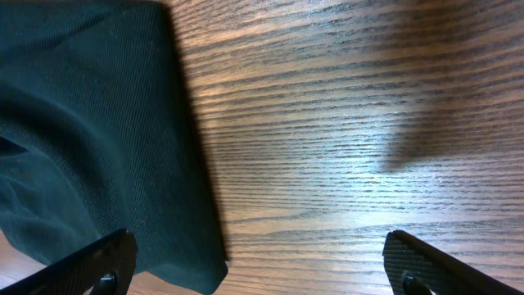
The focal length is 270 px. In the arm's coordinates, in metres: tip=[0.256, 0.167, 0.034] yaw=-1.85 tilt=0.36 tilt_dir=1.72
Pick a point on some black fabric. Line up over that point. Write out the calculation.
Black fabric: pixel (102, 173)
Spot straight below the gripper: (289, 171)
Gap right in the image ~ -0.112 m
Gap up in the image ~ -0.022 m
Image right, in the arm's axes = (cos(yaw), sin(yaw)) = (cos(-1.85), sin(-1.85)) = (-0.276, -0.961)
Image up, in the arm's axes = (-sin(yaw), cos(yaw)) = (0.961, -0.276)
Move = gap right * image right + gap up * image up = -0.112 * (-0.276, -0.961) + (-0.022) * (0.961, -0.276) = (0.010, 0.114) m
Goal = tip + move = (0.256, 0.167) + (0.010, 0.114) = (0.266, 0.281) m
Length of the move = sqrt(0.010**2 + 0.114**2) = 0.114 m
Lined up before the move (within 0.02 m)? 0.114 >= 0.02, so no
